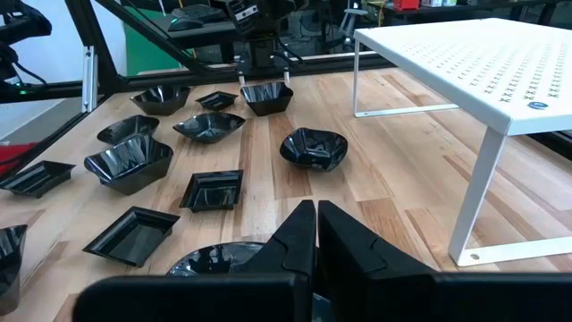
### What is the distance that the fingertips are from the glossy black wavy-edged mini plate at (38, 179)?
42.9 centimeters

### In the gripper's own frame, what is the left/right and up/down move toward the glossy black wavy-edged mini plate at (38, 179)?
33.9 centimeters left / 9.7 centimeters down

